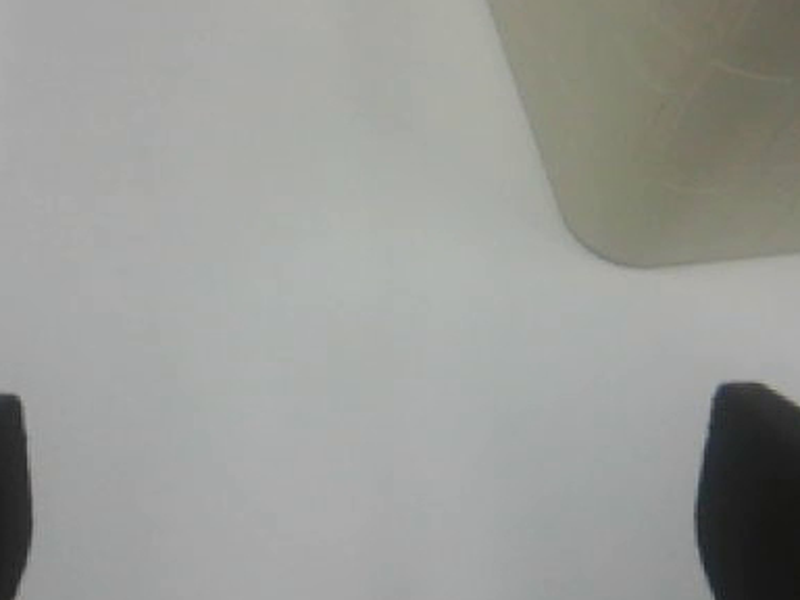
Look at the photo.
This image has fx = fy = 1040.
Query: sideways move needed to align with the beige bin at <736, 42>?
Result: Right 11.3 centimetres
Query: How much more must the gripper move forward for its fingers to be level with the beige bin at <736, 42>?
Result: 19.6 centimetres
